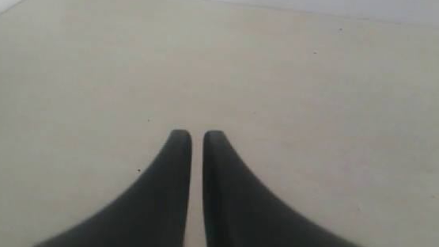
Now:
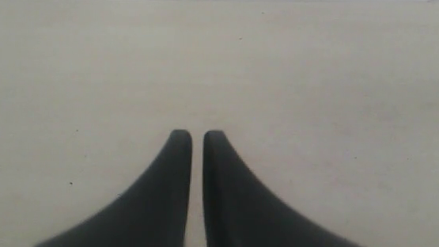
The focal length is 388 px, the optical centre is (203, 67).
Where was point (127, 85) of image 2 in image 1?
[197, 83]
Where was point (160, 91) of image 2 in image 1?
[228, 94]
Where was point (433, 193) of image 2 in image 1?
out of view
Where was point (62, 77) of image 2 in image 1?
[137, 66]
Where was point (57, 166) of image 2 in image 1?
[126, 151]
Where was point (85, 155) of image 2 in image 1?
[153, 145]
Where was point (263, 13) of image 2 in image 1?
[339, 29]
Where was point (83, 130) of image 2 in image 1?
[152, 120]
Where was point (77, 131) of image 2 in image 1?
[146, 120]
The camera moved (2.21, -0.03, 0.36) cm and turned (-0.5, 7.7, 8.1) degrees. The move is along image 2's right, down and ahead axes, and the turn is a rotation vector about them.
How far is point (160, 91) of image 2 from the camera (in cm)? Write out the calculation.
In image 1: (228, 94)
Lens distortion: small
Without the rotation = (228, 94) rotated by (0.5, -7.7, -8.1) degrees = (179, 90)
Shift in x = 179 − 160 = 19 px
Pixels from centre = 179 − 203 = -24 px
Depth = (focal length × move right − pixels from centre × move ahead) ÷ shift = (388 × 2.21 − (-24) × 0.36) ÷ 19 = (857.48 − (-8.64)) ÷ 19 = 866.12 ÷ 19 = 45.6 cm
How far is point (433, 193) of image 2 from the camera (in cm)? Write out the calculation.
In image 1: out of view, so can't triangulate
Depth ≈ 32.9 cm
